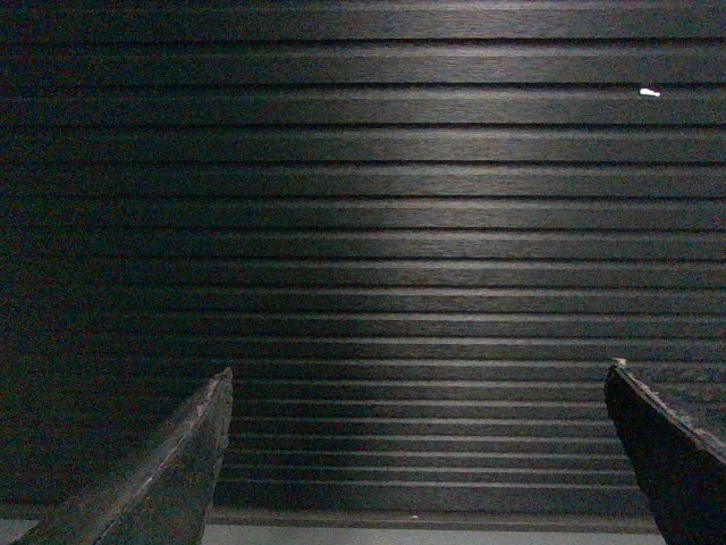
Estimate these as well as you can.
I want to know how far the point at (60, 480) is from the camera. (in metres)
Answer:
0.44 metres
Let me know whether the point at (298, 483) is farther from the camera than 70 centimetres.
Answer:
No
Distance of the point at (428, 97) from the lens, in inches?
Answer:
10 inches
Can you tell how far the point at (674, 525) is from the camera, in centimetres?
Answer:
8 centimetres
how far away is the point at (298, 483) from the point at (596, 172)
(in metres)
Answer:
0.38 metres
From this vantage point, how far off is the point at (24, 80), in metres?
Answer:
0.26 metres
